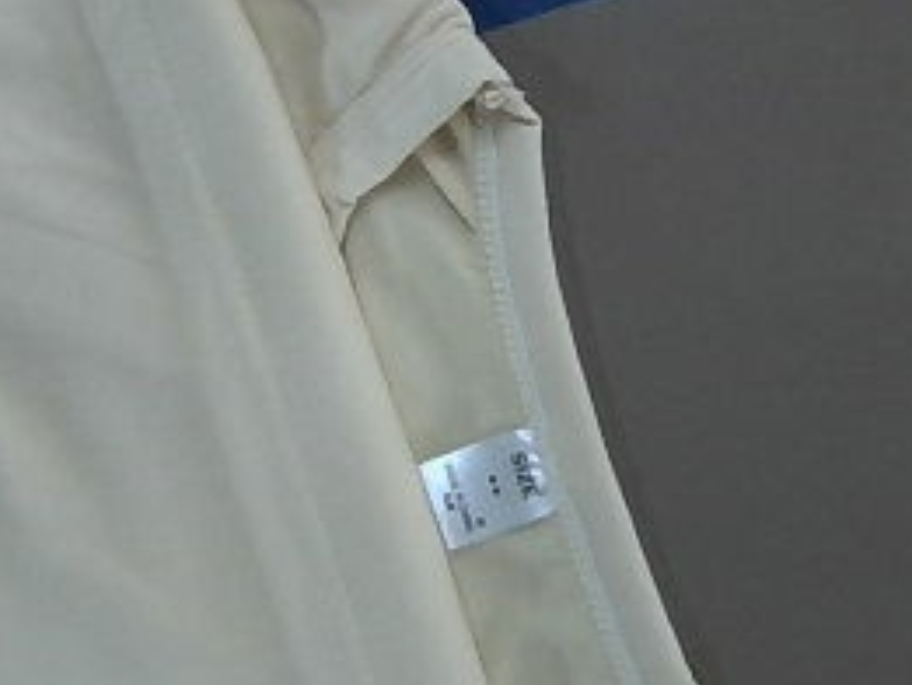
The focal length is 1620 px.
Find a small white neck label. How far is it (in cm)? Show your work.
Location: (490, 487)
Opposite edges: (435, 509), (545, 465)
Size in the image = sqrt((545 - 435)^2 + (509 - 465)^2) = 118 px
Real size: about 2.7 cm
Distance = focal length * real size / size in the image = 1620 * 2.7 / 118 = 37.1 cm
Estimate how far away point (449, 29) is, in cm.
36.3
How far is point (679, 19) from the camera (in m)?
0.362
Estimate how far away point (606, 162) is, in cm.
36.4
